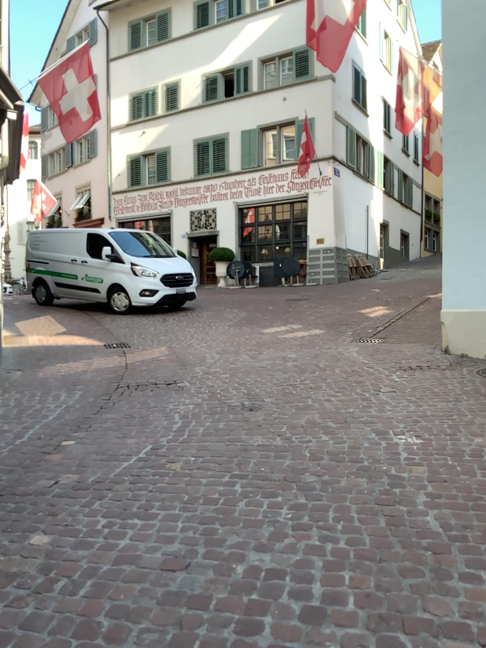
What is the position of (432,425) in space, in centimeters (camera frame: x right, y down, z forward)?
(132, 72, 373)

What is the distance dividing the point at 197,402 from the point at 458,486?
2361 millimetres

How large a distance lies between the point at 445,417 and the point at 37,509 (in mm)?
2784

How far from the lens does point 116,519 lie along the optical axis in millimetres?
2654

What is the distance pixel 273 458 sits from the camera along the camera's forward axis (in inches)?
130

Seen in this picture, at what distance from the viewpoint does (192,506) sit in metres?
2.73

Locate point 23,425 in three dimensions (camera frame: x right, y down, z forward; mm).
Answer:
(-1721, 802, 4148)

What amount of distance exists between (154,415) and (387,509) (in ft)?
7.32

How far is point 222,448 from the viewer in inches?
138

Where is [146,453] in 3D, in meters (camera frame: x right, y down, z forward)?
(-0.64, 0.86, 3.50)

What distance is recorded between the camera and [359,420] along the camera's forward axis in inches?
154

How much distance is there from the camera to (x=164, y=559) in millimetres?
2270

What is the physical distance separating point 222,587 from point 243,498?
73cm

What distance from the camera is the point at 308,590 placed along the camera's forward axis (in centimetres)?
201

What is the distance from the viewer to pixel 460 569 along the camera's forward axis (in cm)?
208

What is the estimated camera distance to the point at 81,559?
2314mm
